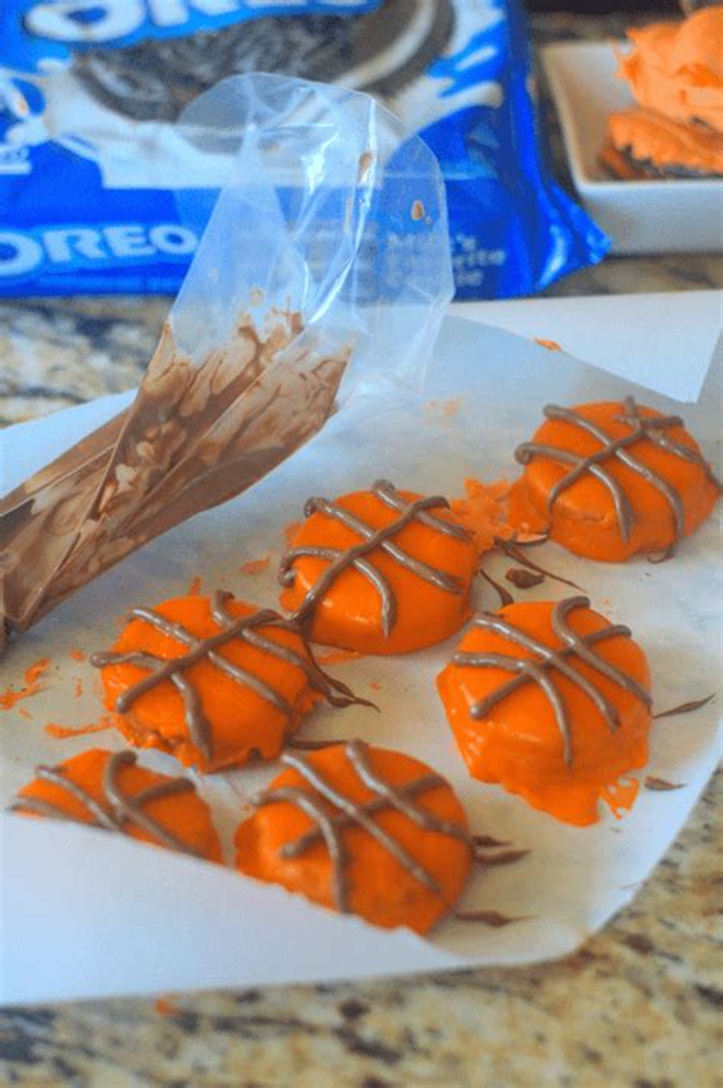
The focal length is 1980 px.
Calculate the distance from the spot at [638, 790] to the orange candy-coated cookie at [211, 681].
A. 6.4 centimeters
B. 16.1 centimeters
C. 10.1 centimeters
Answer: C.
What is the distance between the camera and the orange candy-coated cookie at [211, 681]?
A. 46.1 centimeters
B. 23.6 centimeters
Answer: A.
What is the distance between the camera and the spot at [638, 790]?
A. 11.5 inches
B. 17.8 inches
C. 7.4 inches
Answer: B.
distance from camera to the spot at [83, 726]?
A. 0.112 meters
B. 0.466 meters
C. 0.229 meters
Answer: B.
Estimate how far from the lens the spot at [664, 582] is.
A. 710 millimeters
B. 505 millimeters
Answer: B.
